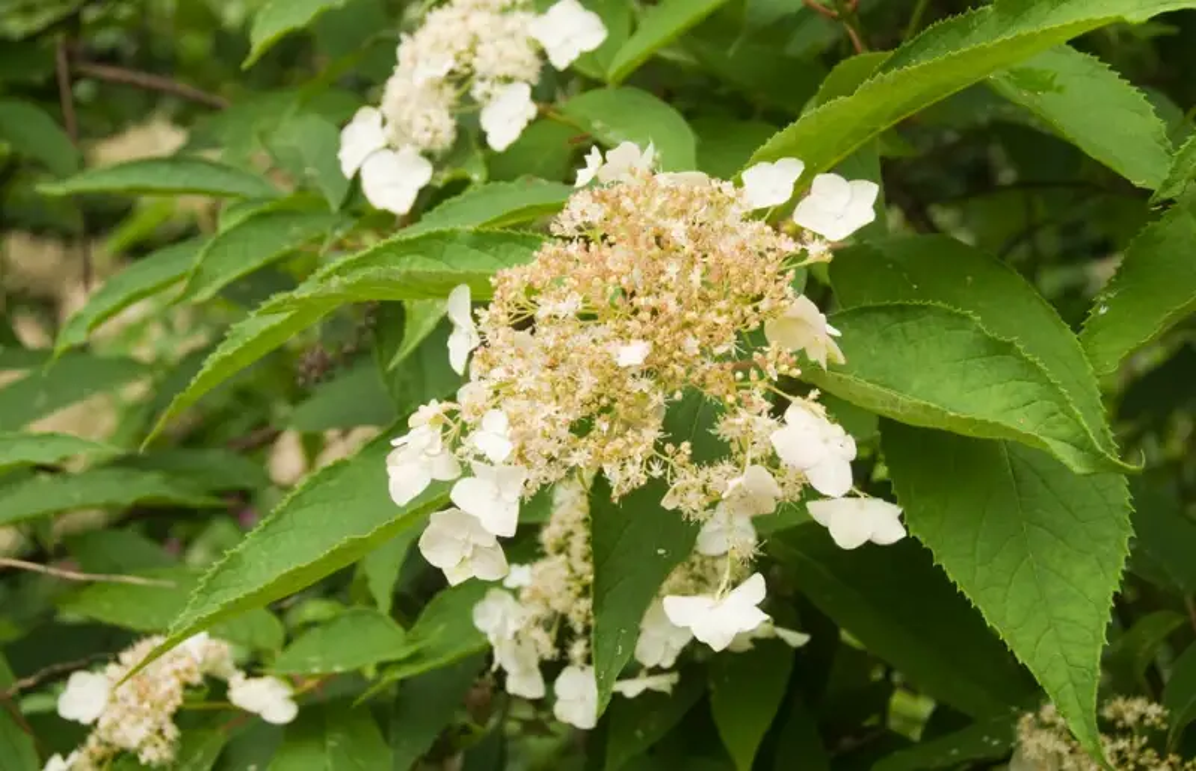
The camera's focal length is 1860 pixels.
* **the green leaf near (1021, 549) depth:** 0.506 metres
* **gripper opening for the green leaf near (1021, 549):** 0.053 metres
* **the green leaf near (1021, 549) / the white sterile floret near (719, 613) distance:** 0.084 metres
